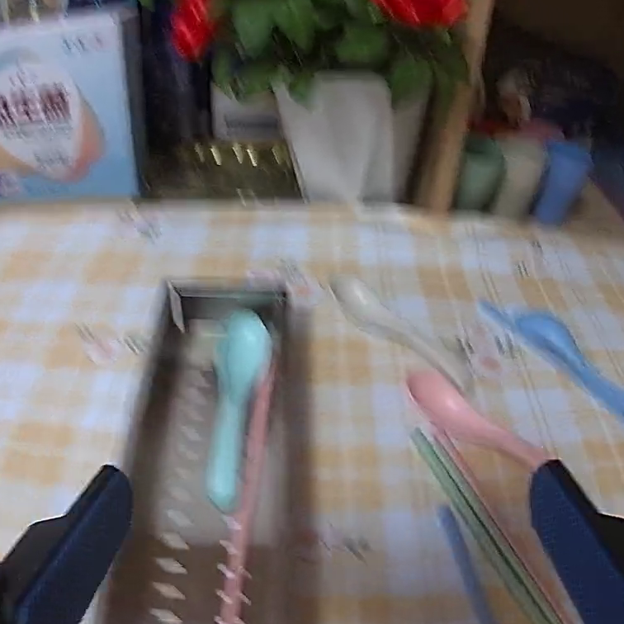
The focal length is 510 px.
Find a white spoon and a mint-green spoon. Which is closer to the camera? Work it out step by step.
White spoon: pixel (361, 304), depth: about 42.3 cm
Mint-green spoon: pixel (242, 356), depth: about 36.4 cm
Depths: 36.4 < 42.3
Closer to the camera: mint-green spoon
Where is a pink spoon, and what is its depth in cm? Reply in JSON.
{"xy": [430, 390], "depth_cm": 36.3}
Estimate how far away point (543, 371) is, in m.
0.402
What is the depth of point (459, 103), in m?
0.445
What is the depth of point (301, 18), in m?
0.323
